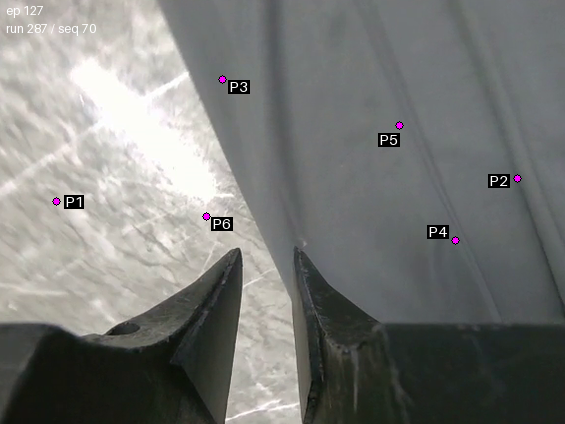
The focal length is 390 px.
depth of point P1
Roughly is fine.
approximately 281mm
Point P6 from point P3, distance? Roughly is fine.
approximately 90mm
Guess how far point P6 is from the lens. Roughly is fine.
approximately 261mm
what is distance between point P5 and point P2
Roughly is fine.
approximately 74mm
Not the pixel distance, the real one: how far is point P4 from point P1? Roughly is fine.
approximately 277mm
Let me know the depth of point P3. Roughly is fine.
approximately 245mm
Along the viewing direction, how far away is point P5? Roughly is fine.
approximately 231mm
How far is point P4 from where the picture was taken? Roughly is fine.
approximately 235mm
